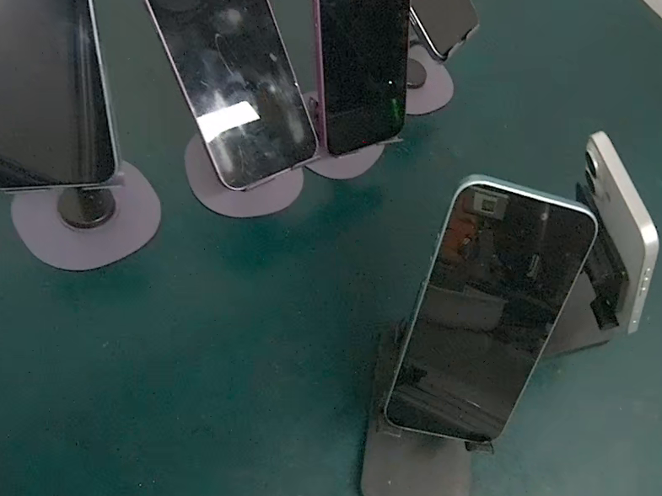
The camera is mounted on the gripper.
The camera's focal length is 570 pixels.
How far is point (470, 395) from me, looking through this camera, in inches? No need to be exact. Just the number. 12
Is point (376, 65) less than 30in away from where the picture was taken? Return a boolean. True
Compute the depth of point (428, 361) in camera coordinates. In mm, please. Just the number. 300
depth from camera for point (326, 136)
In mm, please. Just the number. 408
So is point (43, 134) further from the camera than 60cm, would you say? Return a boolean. False
